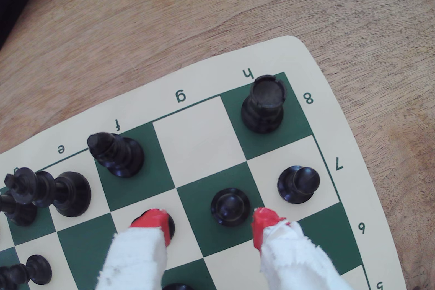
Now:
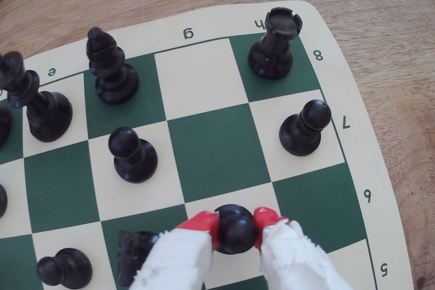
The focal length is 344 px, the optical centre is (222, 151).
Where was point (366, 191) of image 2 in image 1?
[360, 224]
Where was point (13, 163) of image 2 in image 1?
[48, 237]
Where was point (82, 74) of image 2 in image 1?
[90, 149]
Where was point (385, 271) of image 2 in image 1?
[380, 288]
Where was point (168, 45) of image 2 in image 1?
[164, 111]
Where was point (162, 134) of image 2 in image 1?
[174, 201]
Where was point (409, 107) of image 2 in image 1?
[401, 132]
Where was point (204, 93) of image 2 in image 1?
[205, 157]
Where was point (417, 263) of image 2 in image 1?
[411, 276]
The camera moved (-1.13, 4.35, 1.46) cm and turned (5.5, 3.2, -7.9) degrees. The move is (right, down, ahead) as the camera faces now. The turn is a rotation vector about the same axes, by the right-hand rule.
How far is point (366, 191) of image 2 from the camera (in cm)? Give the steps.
Match in image 1: (360, 224)
Lens distortion: too large to triangulate
Depth ≈ 14.5 cm
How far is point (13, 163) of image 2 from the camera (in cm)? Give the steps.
Match in image 1: (48, 237)
Lens distortion: too large to triangulate
Depth ≈ 13.8 cm
